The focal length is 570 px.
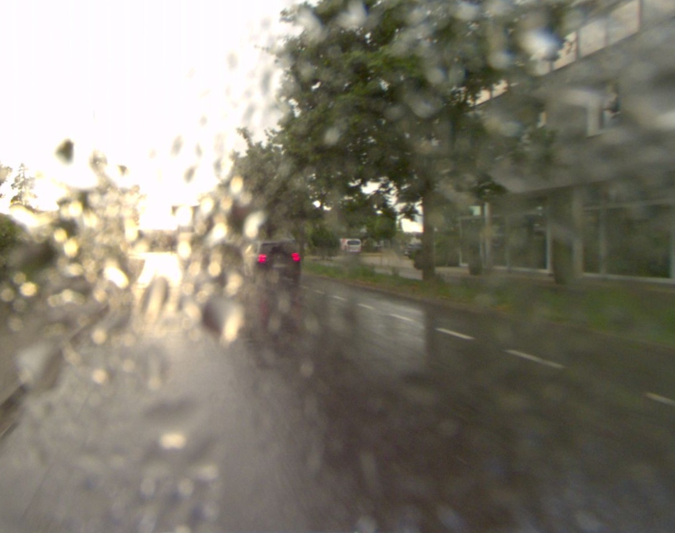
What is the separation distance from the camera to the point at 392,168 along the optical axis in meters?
18.4

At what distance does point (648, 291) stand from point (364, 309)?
9.25 meters

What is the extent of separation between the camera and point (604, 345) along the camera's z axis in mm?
9453

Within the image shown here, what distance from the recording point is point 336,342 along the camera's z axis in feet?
32.9

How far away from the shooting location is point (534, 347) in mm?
10055

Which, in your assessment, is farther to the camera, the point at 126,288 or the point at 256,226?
the point at 256,226

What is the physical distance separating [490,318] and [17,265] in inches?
378

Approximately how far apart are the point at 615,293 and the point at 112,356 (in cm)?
1559

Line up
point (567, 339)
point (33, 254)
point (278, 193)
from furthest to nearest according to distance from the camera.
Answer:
point (278, 193)
point (33, 254)
point (567, 339)

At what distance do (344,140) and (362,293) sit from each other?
6.20 meters

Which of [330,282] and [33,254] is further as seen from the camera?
[330,282]

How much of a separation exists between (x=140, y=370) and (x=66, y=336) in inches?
112

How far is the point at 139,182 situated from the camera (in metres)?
57.9

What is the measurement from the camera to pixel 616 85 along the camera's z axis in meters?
19.2

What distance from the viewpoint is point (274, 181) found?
32547 mm

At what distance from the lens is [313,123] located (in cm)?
1464

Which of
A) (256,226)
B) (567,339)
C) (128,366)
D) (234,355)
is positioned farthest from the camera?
(256,226)

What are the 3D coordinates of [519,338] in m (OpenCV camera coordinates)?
(2.74, 1.19, 10.77)

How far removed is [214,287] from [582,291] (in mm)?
11888

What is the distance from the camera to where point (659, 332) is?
967 centimetres

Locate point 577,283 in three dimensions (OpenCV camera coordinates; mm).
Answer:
(6958, 505, 20955)

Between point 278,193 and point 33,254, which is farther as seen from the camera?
point 278,193

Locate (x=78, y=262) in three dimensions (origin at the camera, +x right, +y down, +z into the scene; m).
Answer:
(-9.71, -0.14, 19.42)
